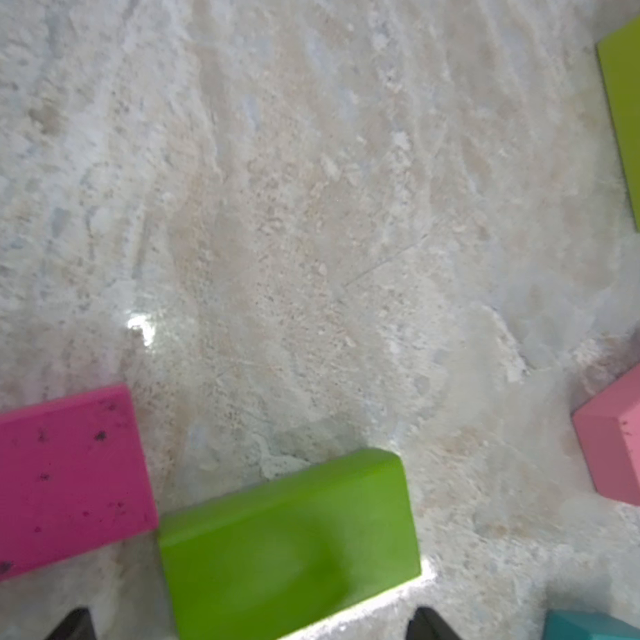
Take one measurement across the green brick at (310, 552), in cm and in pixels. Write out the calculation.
Actual span ~ 5.9 cm
Opposite edges: (171, 599), (413, 518)
Span in pixels = sqrt((413 - 171)**2 + (599 - 518)**2) = 255 px
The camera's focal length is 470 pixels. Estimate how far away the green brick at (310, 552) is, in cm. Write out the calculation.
Depth = focal length * actual span / span in pixels = 470 * 5.9 / 255 = 10.9 cm
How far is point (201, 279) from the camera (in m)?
0.11
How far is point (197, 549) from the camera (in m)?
0.10
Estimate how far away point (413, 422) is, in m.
0.13
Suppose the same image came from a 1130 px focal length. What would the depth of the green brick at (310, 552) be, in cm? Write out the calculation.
Depth = focal length * actual span / span in pixels = 1130 * 5.9 / 255 = 26.1 cm
